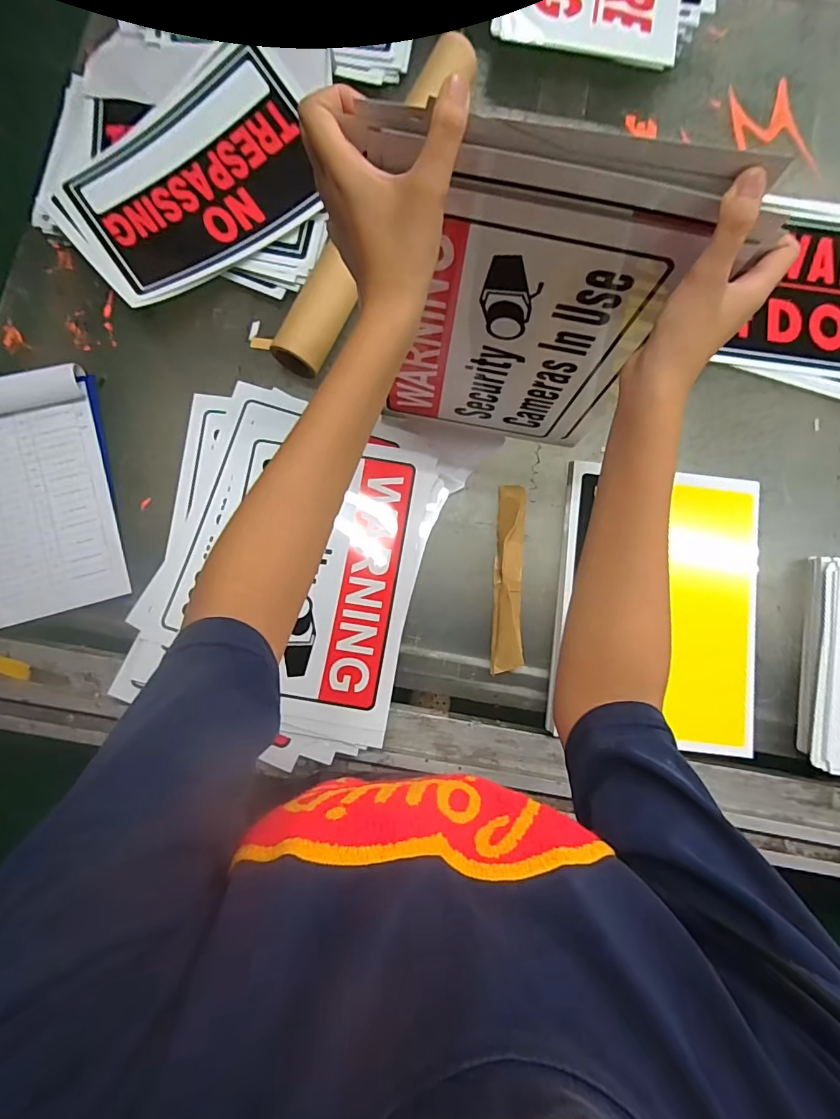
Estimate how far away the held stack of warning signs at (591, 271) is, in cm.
45.5
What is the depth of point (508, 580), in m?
0.62
